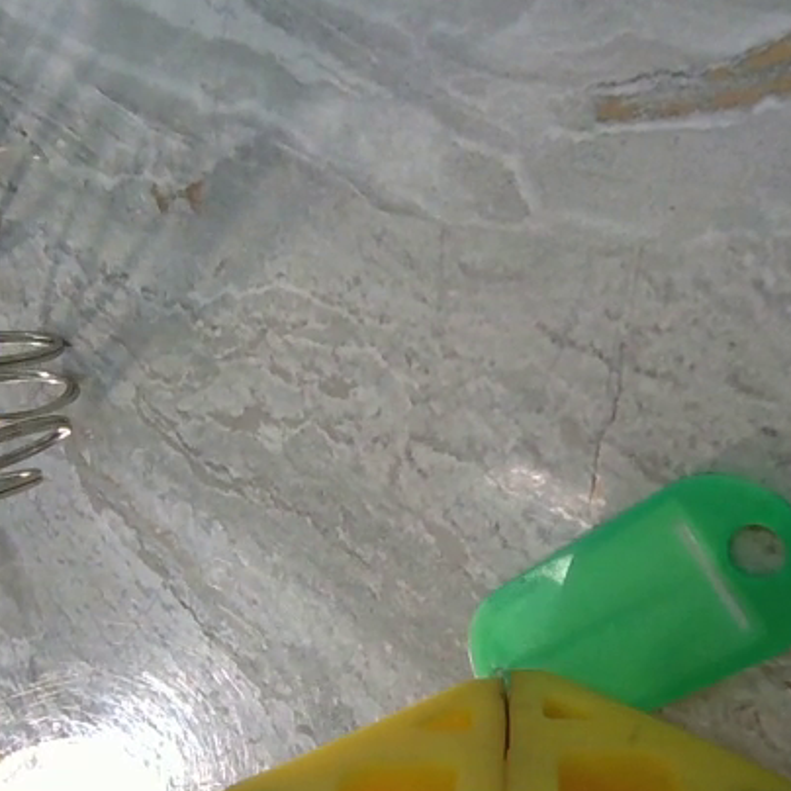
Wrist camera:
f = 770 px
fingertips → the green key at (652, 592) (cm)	2.4
